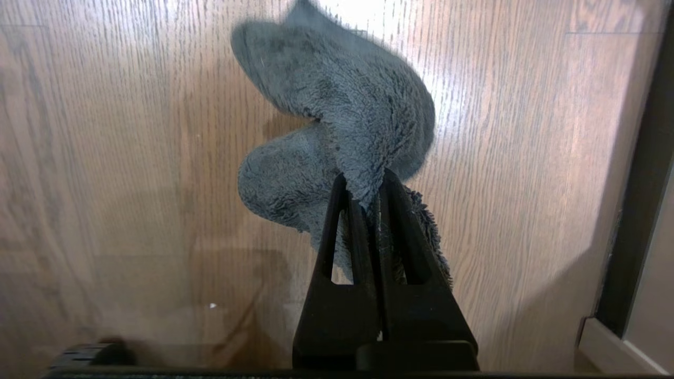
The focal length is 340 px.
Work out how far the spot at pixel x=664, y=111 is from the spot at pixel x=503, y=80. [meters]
Roughly 0.21 meters in a straight line.
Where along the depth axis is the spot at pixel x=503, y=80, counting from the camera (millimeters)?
448 millimeters, roughly.
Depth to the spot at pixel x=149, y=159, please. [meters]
Estimated at 0.45 meters.
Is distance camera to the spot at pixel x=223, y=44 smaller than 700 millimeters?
Yes.
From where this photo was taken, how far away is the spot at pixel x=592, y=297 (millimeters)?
About 534 millimeters.
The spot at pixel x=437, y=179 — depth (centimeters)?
The spot at pixel x=437, y=179 sits about 47 centimeters away.
